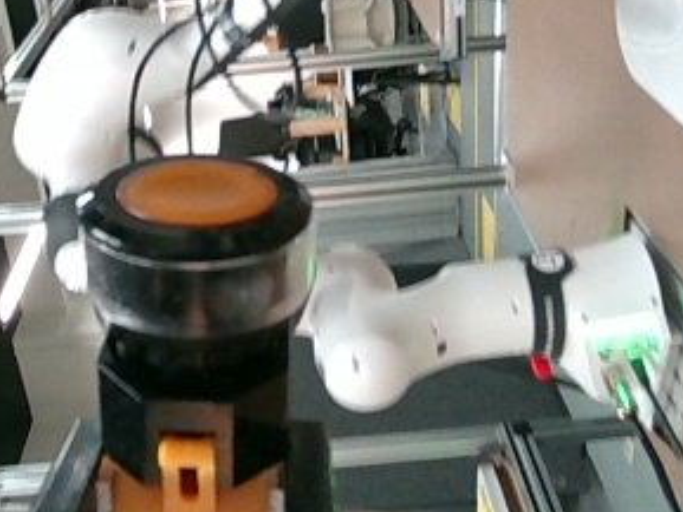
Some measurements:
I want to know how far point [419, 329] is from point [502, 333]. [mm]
96mm
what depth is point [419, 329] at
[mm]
1042mm
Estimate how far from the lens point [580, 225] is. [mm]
1362mm
